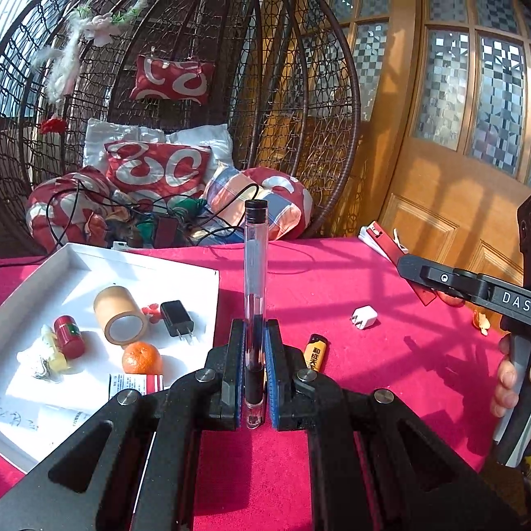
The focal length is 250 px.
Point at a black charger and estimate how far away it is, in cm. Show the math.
Pixel: (177, 317)
Endpoints: (164, 324), (189, 314)
Span in pixels = √((189 - 164)² + (324 - 314)²) = 27 px
Physical span ≈ 3.1 cm
Distance from the camera = focal length × physical span / span in pixels = 250 × 3.1 / 27 = 28.7 cm
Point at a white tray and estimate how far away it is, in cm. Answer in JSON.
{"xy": [141, 259], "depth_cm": 33.3}
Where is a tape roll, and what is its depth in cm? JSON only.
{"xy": [120, 313], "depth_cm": 22.0}
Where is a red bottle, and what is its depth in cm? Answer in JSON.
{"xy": [69, 337], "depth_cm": 19.5}
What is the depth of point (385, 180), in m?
0.655
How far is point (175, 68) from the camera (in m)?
0.668
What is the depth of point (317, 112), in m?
0.700
